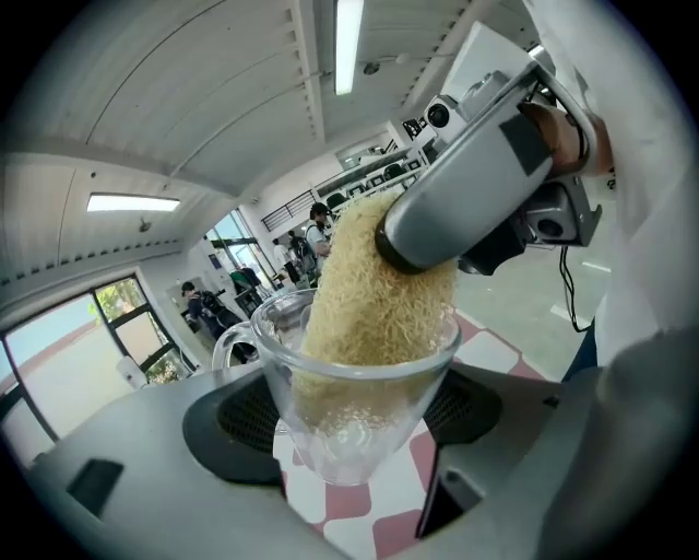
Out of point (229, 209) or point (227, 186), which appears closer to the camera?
point (227, 186)

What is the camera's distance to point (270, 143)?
2019 millimetres

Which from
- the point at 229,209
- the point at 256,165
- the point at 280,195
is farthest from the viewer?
the point at 280,195

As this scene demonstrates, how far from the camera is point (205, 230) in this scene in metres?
2.751

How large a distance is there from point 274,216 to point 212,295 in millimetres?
6332

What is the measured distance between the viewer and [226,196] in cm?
232.6

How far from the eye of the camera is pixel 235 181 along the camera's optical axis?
2384 mm

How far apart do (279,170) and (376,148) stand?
303.63 inches

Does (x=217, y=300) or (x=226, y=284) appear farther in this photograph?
(x=226, y=284)

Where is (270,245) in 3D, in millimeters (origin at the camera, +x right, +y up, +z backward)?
(-3902, 1684, -7457)

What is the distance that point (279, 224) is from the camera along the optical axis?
24.376 feet

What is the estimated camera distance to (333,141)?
2.580 m

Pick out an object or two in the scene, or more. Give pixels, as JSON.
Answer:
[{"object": "cup", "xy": [345, 447]}]

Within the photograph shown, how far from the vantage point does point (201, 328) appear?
2.228m

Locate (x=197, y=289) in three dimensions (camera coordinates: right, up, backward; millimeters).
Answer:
(-2960, -177, -2497)

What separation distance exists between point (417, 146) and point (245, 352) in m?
4.719

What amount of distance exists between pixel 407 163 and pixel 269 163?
8.330ft

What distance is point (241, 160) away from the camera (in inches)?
78.30
